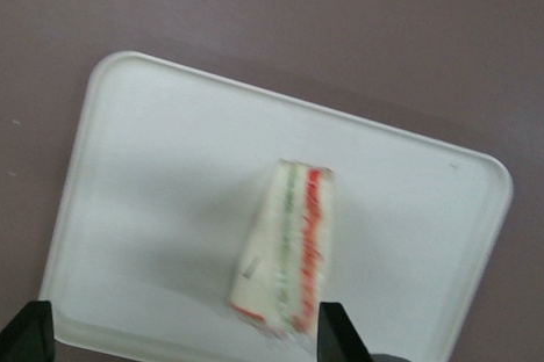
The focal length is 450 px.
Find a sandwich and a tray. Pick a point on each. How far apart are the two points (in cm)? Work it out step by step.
Sandwich: pixel (290, 251), depth ≈ 33.3 cm
Tray: pixel (163, 181), depth ≈ 38.9 cm
Offset across the image ≈ 11.2 cm
Depth offset = 38.9 - 33.3 = 5.6 cm
Straight-line distance = √(offset across the image² + depth offset²) = √(11.2² + 5.6²) = 12.5 cm
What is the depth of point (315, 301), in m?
0.317
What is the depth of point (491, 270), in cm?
41.7
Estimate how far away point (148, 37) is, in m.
0.371
